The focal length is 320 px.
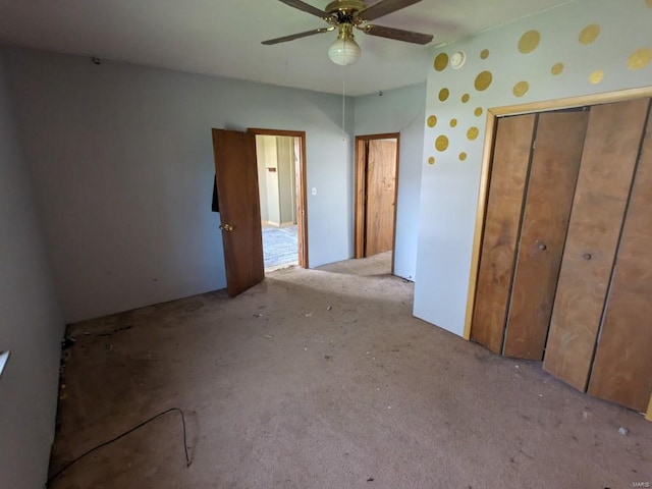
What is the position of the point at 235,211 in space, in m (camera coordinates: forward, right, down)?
(3.69, -1.04, -0.38)

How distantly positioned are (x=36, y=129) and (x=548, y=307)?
4.39m

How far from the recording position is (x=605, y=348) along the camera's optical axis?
6.82 feet

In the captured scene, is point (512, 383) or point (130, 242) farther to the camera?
point (130, 242)

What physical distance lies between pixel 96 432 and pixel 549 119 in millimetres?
3487

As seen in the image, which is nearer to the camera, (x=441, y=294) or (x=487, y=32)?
(x=487, y=32)

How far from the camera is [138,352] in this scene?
106 inches

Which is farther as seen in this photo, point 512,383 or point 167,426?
point 512,383

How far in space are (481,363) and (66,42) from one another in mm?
4096

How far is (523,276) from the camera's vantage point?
246 centimetres

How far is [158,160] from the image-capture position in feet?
10.9

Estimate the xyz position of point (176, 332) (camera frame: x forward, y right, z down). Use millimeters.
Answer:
(3014, -1404, 829)

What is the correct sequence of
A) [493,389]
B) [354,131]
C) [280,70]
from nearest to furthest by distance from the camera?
[493,389] < [280,70] < [354,131]

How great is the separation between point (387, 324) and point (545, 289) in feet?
4.46

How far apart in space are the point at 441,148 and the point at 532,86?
29.9 inches

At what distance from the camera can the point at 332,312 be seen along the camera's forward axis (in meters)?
3.41

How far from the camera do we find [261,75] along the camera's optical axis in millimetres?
3492

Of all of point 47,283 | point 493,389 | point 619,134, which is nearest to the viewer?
point 619,134

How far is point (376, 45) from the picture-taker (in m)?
2.58

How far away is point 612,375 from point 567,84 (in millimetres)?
1893

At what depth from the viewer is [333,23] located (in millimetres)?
1825

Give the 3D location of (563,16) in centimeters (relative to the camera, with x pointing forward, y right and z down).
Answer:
(198, 147, -141)

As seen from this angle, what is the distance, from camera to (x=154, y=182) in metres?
3.35
